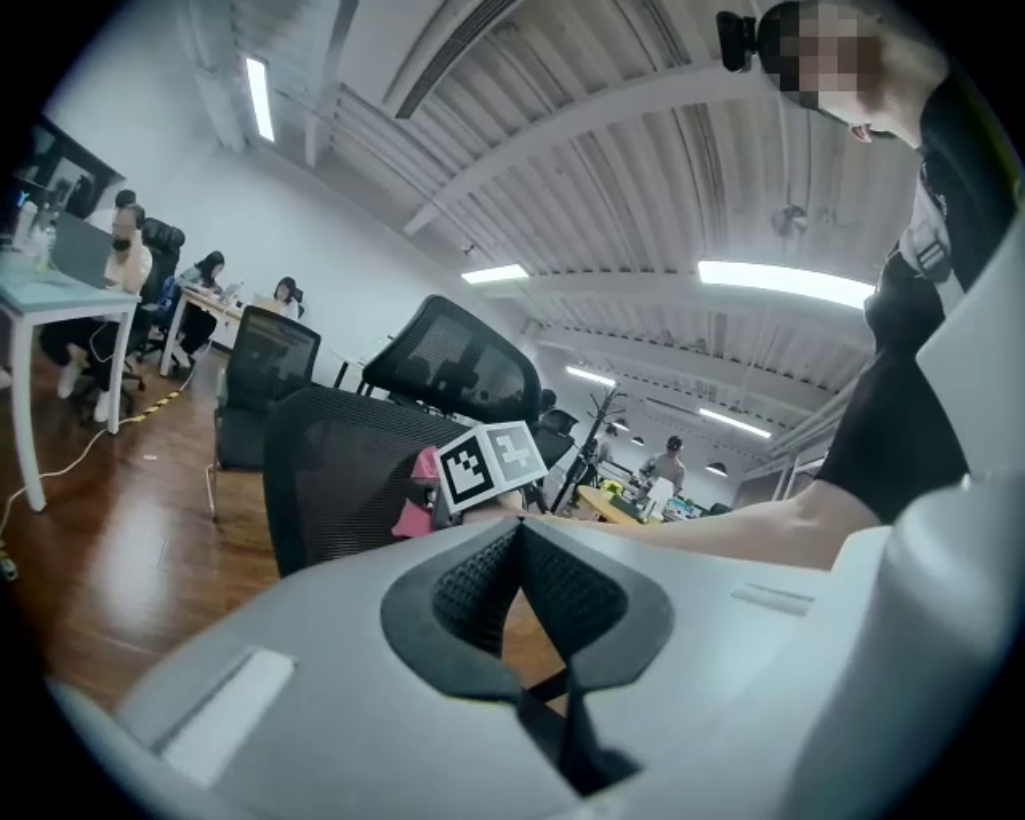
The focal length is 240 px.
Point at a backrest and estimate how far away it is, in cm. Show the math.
Position in the image: (478, 377)
Opposite edges: (444, 410), (477, 319)
Apparent span = √((477 - 444)² + (410 - 319)²) = 97 px
True span ≈ 16.7 cm
Distance = focal length × true span / apparent span = 240 × 16.7 / 97 = 41.3 cm
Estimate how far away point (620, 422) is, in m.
4.677
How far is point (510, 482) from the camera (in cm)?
20.8
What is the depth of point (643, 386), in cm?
432.3
